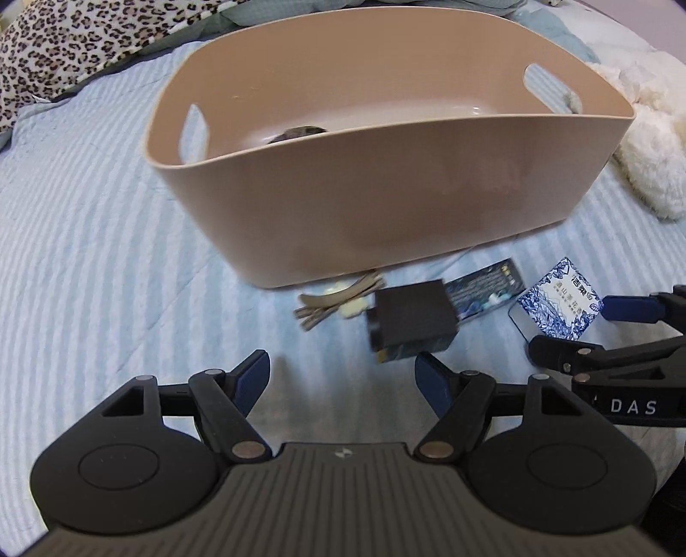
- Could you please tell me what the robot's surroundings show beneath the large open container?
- A blue and white striped cloth
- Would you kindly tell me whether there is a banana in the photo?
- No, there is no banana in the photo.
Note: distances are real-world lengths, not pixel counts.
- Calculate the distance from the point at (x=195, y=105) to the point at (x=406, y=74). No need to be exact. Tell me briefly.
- Roughly 20 cm in a straight line.
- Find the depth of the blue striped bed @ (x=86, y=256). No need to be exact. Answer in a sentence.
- Its depth is about 22 cm.
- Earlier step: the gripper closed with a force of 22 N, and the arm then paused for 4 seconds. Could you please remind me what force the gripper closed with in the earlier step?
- 22 N
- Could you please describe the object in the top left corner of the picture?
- It is a fabric item with a leopard print pattern.
